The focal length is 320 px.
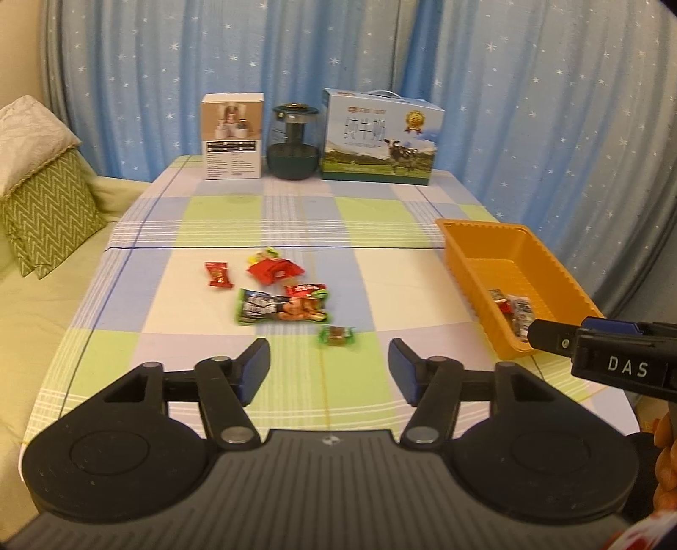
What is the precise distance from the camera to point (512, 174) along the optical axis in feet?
2.88

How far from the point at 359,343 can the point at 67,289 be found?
3.222ft

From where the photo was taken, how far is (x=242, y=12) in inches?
27.63

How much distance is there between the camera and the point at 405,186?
737 mm

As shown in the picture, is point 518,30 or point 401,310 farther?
point 518,30

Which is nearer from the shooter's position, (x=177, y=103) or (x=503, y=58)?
(x=503, y=58)

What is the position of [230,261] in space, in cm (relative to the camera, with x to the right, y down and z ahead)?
(-14.9, -1.0, 45.8)

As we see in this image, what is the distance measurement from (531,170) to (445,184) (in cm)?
36.0

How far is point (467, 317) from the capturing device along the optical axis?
0.42m

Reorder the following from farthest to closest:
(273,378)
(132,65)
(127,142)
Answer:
(127,142)
(132,65)
(273,378)

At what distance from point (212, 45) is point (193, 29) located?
10.5 centimetres

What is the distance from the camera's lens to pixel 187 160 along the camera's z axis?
30.16 inches

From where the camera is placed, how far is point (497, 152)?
33.60 inches

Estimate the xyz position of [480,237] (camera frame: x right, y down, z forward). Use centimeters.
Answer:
(26.6, -5.4, 51.4)

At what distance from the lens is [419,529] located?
0.04 metres

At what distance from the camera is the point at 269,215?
0.57 m

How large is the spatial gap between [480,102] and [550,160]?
1.085 ft
